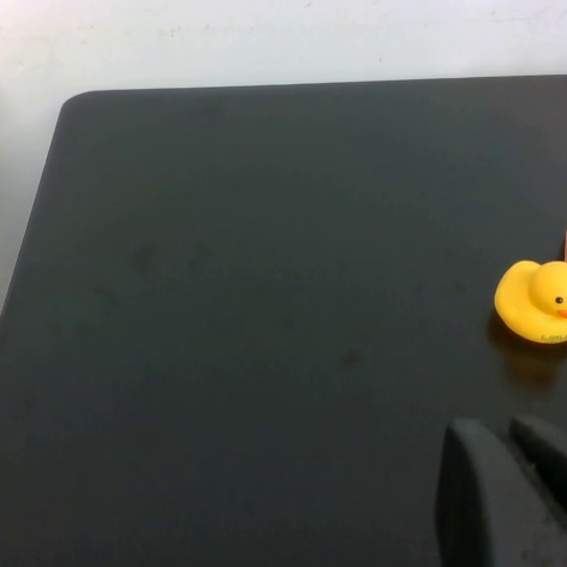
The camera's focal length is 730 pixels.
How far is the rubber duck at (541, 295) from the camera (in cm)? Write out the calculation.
True size: about 4.5 cm
Endpoints: (541, 264), (541, 341)
Size in pixels = 341 - 264 = 77 px
Distance = focal length * true size / size in pixels = 730 * 4.5 / 77 = 42.7 cm
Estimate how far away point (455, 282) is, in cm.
47.5
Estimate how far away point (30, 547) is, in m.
0.338
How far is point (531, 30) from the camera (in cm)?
68.3
